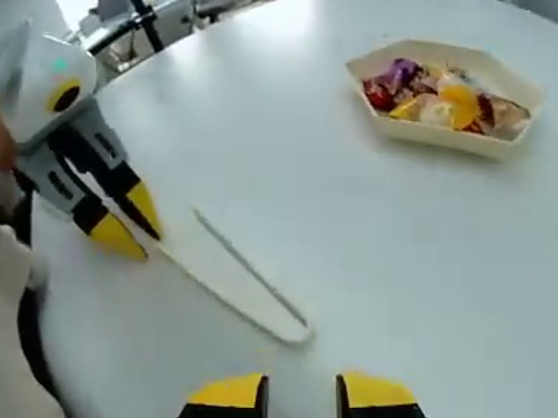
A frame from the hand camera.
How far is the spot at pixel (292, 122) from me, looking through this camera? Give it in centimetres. Close to 31 centimetres.
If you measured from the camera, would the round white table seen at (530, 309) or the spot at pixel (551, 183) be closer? The closer one is the round white table seen at (530, 309).
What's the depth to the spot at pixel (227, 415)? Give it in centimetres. The camera is 7 centimetres from the spot at pixel (227, 415).
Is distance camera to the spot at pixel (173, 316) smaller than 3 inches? Nope.
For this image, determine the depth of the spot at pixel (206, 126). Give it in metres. Looks like 0.35 metres.
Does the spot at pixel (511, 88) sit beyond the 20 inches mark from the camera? Nope.
